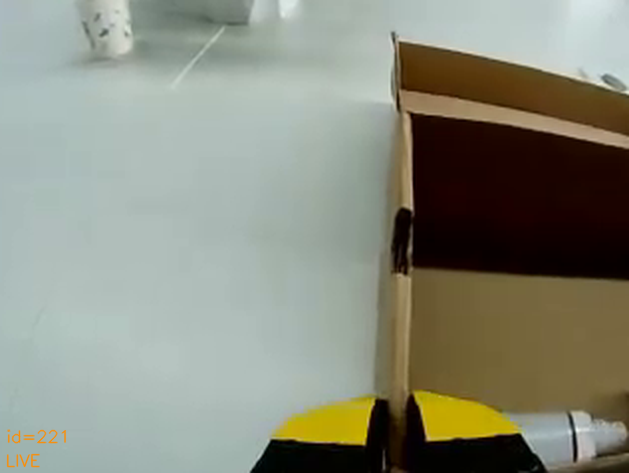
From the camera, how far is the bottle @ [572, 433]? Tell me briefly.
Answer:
About 144 millimetres from the camera.
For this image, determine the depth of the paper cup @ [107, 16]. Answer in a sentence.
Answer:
It's roughly 387 millimetres from the lens.
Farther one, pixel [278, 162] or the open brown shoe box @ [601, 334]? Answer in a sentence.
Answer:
Pixel [278, 162] is further away.
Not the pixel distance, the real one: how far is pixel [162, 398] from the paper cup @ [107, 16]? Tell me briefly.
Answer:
Roughly 407 millimetres in a straight line.
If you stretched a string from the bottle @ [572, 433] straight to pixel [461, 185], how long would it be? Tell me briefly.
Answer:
About 134 millimetres.
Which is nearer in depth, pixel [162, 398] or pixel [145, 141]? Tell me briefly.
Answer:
Looks like pixel [162, 398].
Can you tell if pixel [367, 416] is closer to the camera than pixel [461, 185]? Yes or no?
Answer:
Yes
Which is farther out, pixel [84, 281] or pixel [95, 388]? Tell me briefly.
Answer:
pixel [84, 281]
